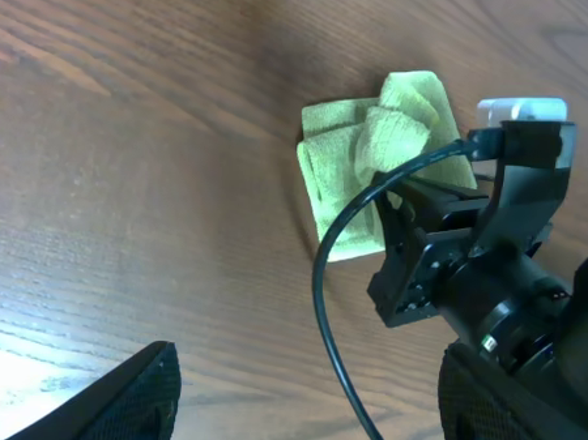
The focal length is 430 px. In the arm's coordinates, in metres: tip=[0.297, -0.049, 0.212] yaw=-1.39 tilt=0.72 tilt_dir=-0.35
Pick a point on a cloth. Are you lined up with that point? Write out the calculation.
Cloth: at (374, 142)
Going straight down, the gripper lands at: (174, 301)
Gap right in the picture ≈ 0.122 m
Gap up in the picture ≈ 0.113 m
Picture right, in the arm's axes = (cos(yaw), sin(yaw)) = (cos(-1.39), sin(-1.39)) = (0.180, -0.984)
Picture up, in the arm's axes = (-sin(yaw), cos(yaw)) = (0.984, 0.180)
Move = gap right × picture right + gap up × picture up = 0.122 × (0.180, -0.984) + 0.113 × (0.984, 0.180) = (0.133, -0.100) m
Target = tip + move = (0.297, -0.049) + (0.133, -0.100) = (0.430, -0.149) m
Length of the move = √(0.133² + (-0.100)²) = 0.166 m
Lined up (within 0.02 m)? 0.166 ≥ 0.02, so no
